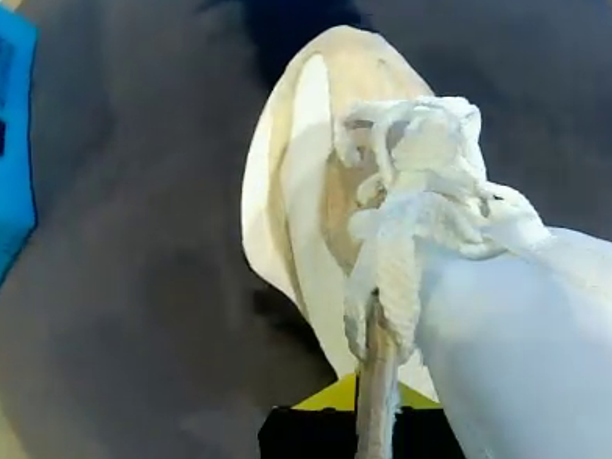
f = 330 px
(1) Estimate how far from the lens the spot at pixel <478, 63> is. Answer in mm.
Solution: I'd estimate 195 millimeters.
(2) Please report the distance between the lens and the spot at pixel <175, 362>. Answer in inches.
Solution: About 8.8 inches.
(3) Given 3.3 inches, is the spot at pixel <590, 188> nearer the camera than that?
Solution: no
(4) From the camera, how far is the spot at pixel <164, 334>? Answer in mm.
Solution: Around 227 millimeters.
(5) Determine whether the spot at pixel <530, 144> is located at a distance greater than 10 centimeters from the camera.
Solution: yes
